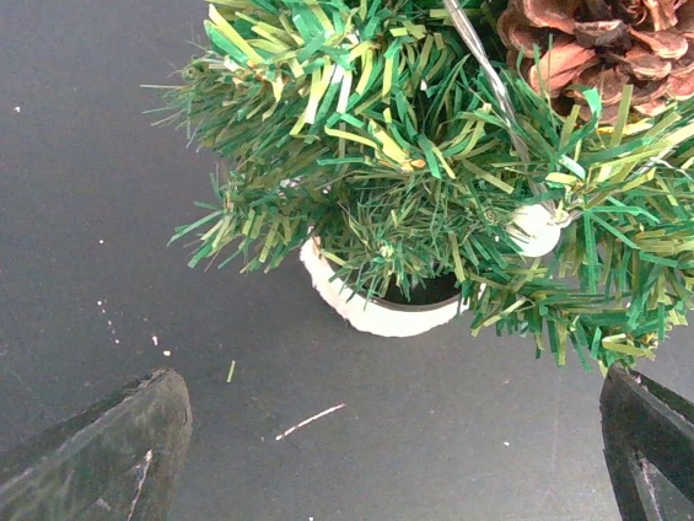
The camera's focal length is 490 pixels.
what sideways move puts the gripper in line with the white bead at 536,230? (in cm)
3.8 cm right to line up with the white bead at 536,230.
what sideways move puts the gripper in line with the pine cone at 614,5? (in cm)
3.9 cm right to line up with the pine cone at 614,5.
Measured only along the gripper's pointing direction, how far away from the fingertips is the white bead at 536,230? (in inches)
Roughly 1.9 in ahead of the tips.
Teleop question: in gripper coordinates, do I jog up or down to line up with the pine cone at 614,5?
In the end effector's frame, pointing straight at the pine cone at 614,5 requires the gripper to move up.
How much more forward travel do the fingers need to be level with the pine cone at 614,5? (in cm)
Looks like 2.6 cm.
